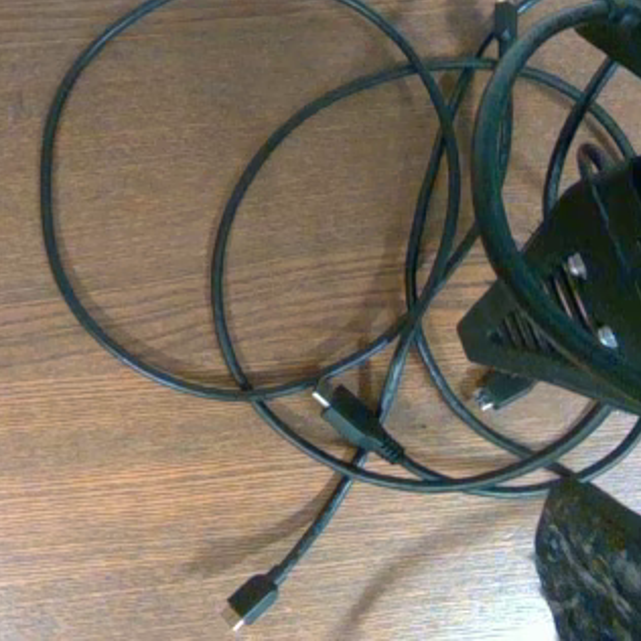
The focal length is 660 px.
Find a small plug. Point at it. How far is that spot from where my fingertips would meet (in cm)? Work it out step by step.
Where the fingertips would meet: pixel (230, 510), depth ≈ 9.5 cm
Small plug: pixel (345, 410), depth ≈ 32.0 cm
Forward = object depth − fingertip depth = 32.0 − 9.5 = 22.5 cm
Right of the fingertips ≈ 5.4 cm
Down from the fingertips ≈ 3.1 cm
Distance = √(forward² + right² + down²) = √(22.5² + 5.4² + 3.1²) = 23.3 cm
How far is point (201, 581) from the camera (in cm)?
31.4
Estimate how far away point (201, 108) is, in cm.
34.9
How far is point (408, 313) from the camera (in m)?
0.328
